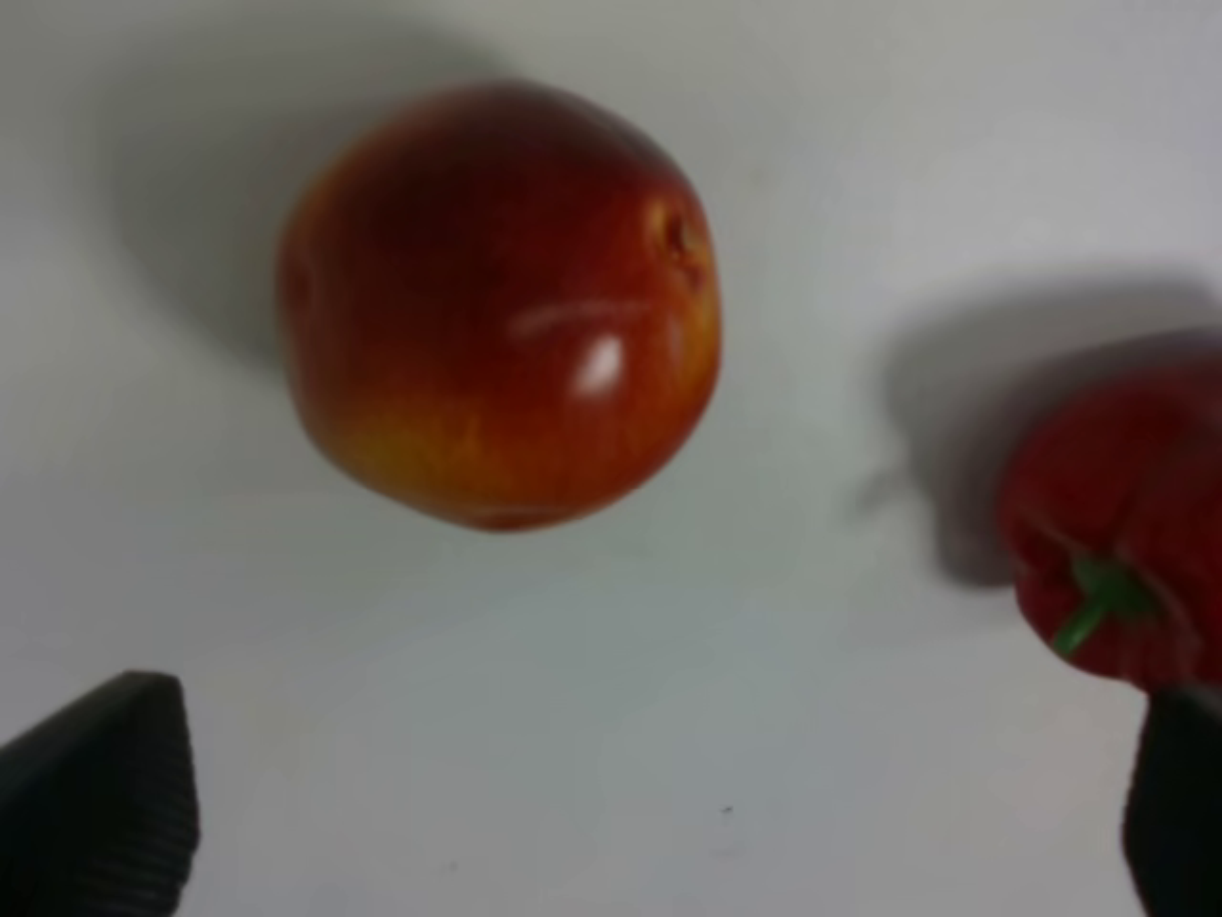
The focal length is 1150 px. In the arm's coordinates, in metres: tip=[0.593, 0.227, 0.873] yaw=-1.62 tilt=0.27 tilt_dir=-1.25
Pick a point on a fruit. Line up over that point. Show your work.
Fruit: at (499, 276)
Going straight down, the gripper lands at: (546, 550)
Gap right in the image ~ -0.007 m
Gap up in the image ~ 0.044 m
Image right, in the arm's axes = (cos(yaw), sin(yaw)) = (cos(-1.62), sin(-1.62)) = (-0.049, -0.999)
Image up, in the arm's axes = (-sin(yaw), cos(yaw)) = (0.999, -0.049)
Move = gap right * image right + gap up * image up = -0.007 * (-0.049, -0.999) + 0.044 * (0.999, -0.049) = (0.044, 0.005) m
New position = tip + move = (0.593, 0.227) + (0.044, 0.005) = (0.637, 0.232) m
Distance to move = sqrt(0.044**2 + 0.005**2) = 0.044 m
Lined up before the move (within 0.02 m)? 0.044 >= 0.02, so no
